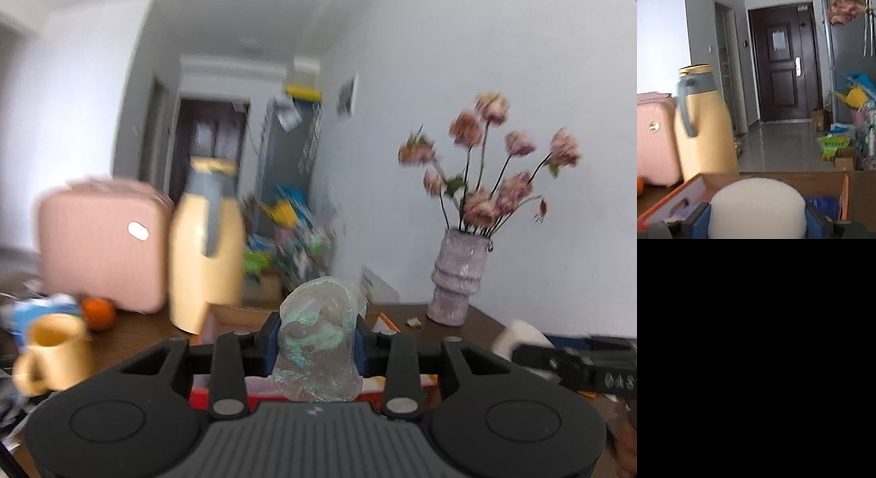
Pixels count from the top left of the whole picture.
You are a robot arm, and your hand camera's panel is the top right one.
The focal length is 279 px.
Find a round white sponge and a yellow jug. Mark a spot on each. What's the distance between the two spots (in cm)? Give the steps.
Round white sponge: pixel (757, 232), depth ≈ 12.2 cm
Yellow jug: pixel (705, 128), depth ≈ 60.7 cm
Offset across the image ≈ 13.6 cm
Depth offset = 60.7 - 12.2 = 48.5 cm
Straight-line distance = √(offset across the image² + depth offset²) = √(13.6² + 48.5²) = 50.4 cm
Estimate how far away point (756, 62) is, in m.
4.92
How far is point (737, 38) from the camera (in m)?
4.27
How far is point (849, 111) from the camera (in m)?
2.99
